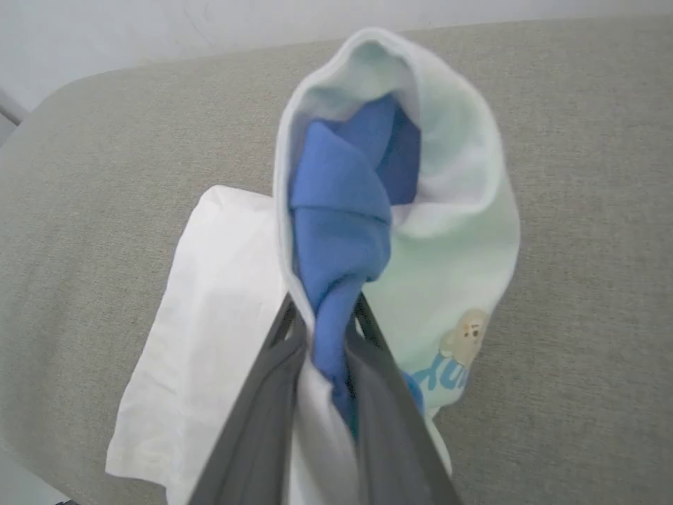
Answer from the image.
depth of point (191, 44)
Approx. 615 millimeters
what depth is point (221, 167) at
Approx. 308 millimeters
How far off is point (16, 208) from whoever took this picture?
Approx. 375 millimeters
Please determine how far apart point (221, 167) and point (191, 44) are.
Approx. 463 millimeters
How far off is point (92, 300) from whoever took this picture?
Approx. 277 millimeters
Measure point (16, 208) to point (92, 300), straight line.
Approx. 214 millimeters
